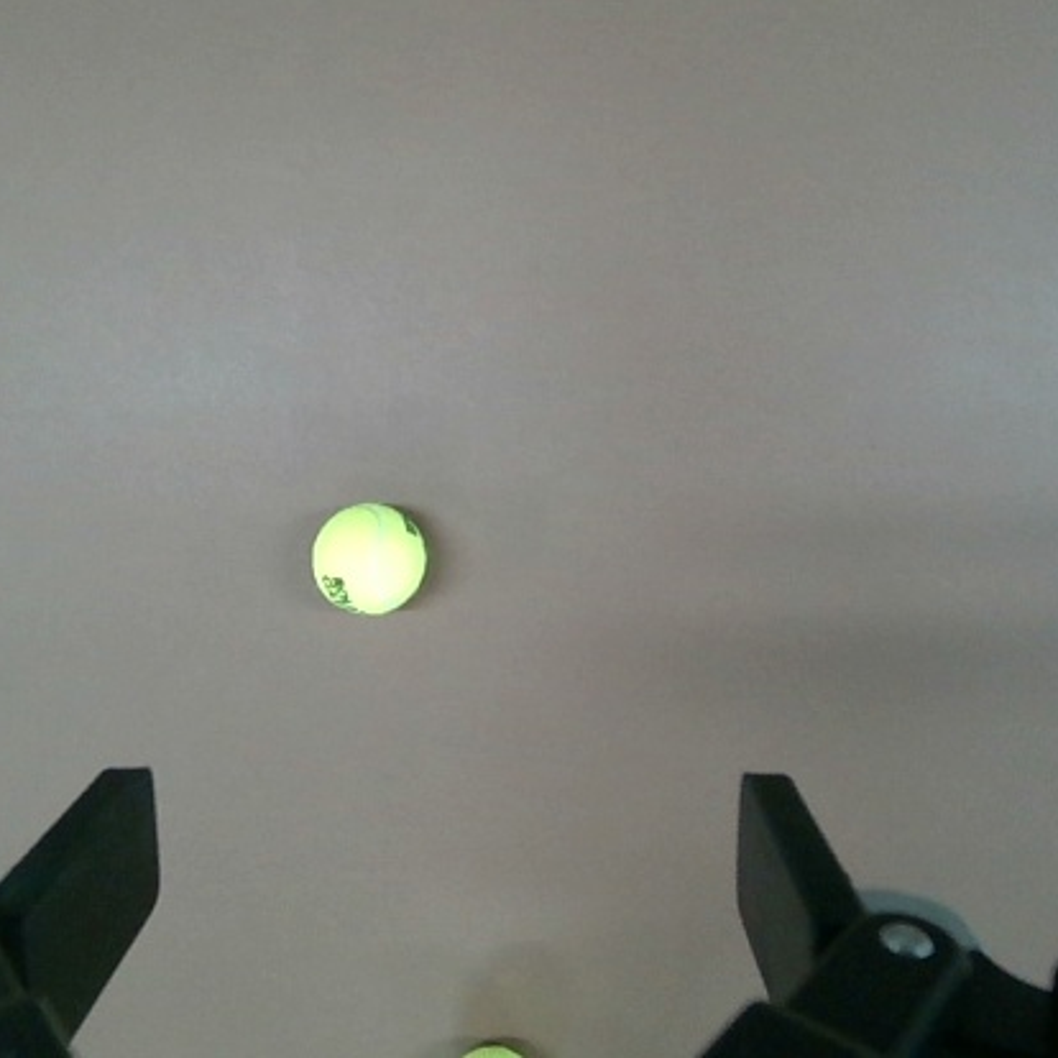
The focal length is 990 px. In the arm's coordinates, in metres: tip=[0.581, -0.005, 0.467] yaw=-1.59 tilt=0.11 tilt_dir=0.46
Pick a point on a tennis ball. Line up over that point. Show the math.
Tennis ball: pixel (366, 548)
Going straight down, the gripper lands at: (533, 558)
Gap right in the picture: about -0.096 m
Gap up in the picture: about 0.013 m
Picture right, in the arm's axes = (cos(yaw), sin(yaw)) = (cos(-1.59), sin(-1.59)) = (-0.019, -1.000)
Picture up, in the arm's axes = (-sin(yaw), cos(yaw)) = (1.000, -0.019)
Move = gap right * picture right + gap up * picture up = -0.096 * (-0.019, -1.000) + 0.013 * (1.000, -0.019) = (0.015, 0.096) m
Goal = tip + move = (0.581, -0.005) + (0.015, 0.096) = (0.596, 0.091) m
Length of the move = sqrt(0.015^2 + 0.096^2) = 0.097 m
Lined up to begin with (within 0.02 m)? 0.097 >= 0.02, so no
